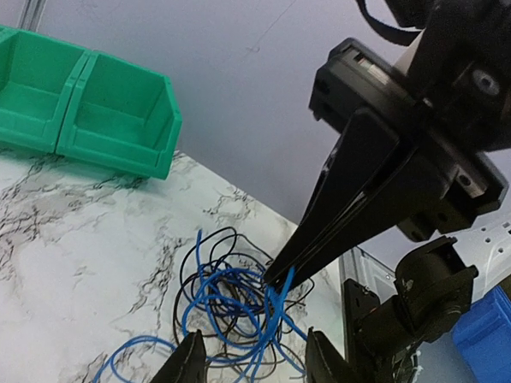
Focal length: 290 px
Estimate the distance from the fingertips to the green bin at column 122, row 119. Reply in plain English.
0.38 m from the fingertips.
